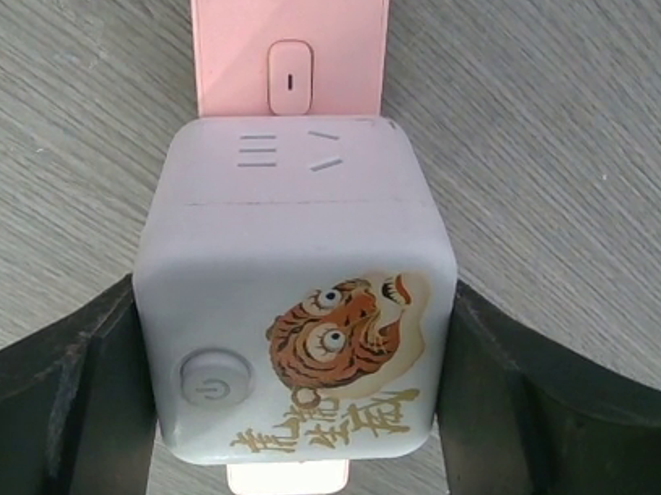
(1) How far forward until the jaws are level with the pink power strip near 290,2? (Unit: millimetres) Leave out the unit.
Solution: 40
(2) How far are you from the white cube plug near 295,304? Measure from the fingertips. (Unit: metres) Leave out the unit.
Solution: 0.040
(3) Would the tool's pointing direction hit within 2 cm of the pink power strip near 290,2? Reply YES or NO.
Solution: NO
